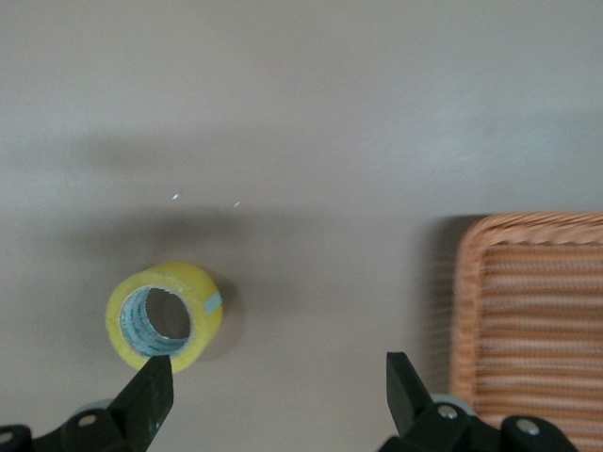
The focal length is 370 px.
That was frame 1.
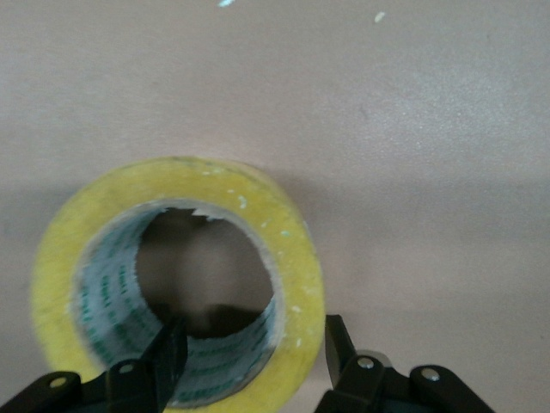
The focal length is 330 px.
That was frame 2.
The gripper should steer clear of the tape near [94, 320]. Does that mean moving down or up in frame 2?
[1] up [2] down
2
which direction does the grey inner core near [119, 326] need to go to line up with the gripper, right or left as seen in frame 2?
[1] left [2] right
2
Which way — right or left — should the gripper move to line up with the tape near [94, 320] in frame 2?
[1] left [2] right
1
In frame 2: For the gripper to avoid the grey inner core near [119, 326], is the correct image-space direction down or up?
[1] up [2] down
2
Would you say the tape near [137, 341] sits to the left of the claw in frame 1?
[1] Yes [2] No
1
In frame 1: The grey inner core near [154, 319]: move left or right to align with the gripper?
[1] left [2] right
2
